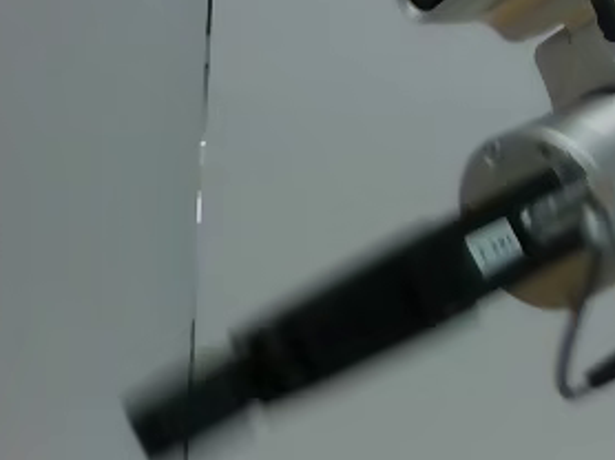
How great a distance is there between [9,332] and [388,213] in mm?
298

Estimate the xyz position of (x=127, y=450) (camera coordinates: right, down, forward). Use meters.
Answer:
(-0.120, 0.148, 0.890)

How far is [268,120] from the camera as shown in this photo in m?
0.975

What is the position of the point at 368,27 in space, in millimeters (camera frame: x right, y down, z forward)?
(41, -141, 957)

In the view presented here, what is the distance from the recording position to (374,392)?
0.939 metres

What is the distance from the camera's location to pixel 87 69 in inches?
33.04

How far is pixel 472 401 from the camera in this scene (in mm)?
919

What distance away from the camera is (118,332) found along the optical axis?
0.878 metres

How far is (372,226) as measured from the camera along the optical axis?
3.105ft

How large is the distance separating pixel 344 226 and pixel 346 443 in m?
0.152

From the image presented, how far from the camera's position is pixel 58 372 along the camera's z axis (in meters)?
0.813

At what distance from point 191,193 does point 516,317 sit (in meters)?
0.244

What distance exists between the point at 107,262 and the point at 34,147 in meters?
0.110

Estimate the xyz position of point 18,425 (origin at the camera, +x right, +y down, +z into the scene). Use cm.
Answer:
(-16.9, 11.5, 77.4)

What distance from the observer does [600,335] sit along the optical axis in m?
0.900

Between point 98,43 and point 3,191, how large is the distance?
0.140 m

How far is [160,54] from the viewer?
3.040 ft

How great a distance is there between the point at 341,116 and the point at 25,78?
0.260 meters
